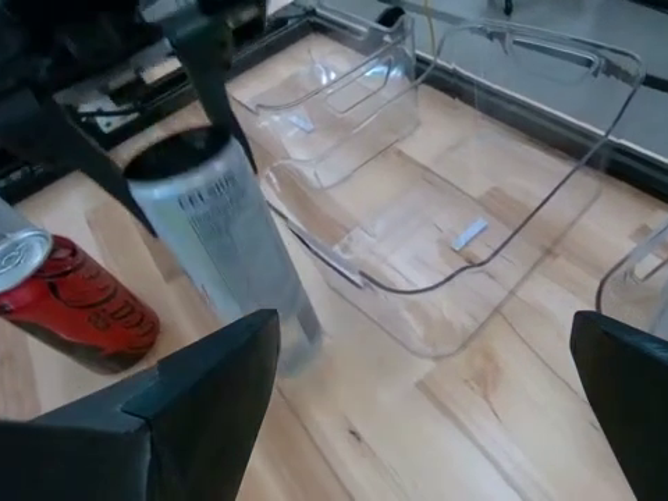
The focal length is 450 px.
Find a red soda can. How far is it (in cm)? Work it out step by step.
Location: (45, 285)
Endpoints: (44, 341), (92, 259)
Size in the image = sqrt((92 - 44)**2 + (341 - 259)**2) = 95 px
Real size ~ 6.5 cm
Distance = focal length * real size / size in the image = 450 * 6.5 / 95 = 30.8 cm
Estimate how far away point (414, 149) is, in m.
0.469
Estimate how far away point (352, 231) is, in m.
0.416
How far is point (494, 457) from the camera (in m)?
0.276
